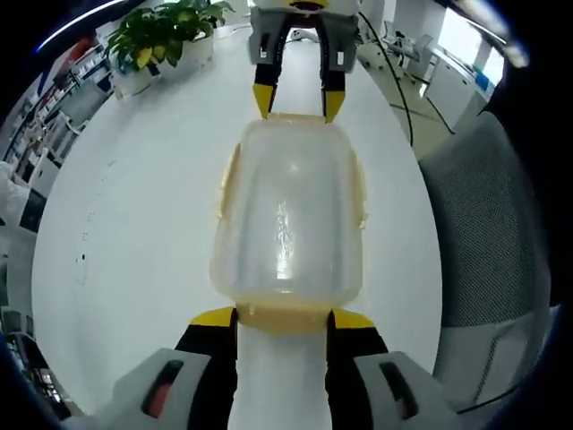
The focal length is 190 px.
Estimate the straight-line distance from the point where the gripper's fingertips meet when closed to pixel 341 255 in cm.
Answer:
7.4

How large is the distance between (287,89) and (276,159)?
244 mm

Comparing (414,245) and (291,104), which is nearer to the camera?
(414,245)

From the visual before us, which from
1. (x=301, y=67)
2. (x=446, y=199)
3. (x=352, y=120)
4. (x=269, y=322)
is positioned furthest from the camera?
(x=301, y=67)

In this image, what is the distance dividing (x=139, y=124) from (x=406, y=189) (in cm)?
58.6

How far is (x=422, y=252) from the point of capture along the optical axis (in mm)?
197

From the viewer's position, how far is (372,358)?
54 mm

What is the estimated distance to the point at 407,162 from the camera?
251mm

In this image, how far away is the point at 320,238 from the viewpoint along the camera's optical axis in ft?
0.566

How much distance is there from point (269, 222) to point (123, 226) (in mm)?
250

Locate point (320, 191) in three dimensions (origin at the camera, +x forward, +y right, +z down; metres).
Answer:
(0.189, 0.037, -0.031)

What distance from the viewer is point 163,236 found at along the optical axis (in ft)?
0.708

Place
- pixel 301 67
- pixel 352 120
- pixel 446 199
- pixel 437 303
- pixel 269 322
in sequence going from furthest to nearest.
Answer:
pixel 301 67
pixel 352 120
pixel 446 199
pixel 437 303
pixel 269 322

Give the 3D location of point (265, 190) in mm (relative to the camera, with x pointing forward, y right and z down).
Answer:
(191, -19, -32)

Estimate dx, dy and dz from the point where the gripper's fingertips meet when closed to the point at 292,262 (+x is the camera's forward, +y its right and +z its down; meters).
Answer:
(0.040, 0.010, -0.014)

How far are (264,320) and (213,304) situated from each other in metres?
0.107

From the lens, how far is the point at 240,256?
17.0 centimetres

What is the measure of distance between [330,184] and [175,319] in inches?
9.32

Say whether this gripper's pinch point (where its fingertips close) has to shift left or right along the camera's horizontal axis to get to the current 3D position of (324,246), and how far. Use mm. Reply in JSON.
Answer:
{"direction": "right", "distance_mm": 40}

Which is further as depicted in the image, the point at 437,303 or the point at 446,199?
the point at 446,199

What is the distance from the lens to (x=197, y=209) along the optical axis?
0.750 feet

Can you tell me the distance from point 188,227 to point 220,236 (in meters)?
0.048

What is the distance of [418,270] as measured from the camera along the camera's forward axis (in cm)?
18.8

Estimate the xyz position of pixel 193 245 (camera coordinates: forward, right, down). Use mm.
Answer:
(210, -109, 30)

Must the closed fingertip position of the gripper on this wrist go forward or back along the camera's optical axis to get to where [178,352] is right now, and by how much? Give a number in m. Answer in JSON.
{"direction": "back", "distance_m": 0.070}

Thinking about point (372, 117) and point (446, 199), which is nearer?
point (446, 199)

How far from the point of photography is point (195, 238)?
21.4cm
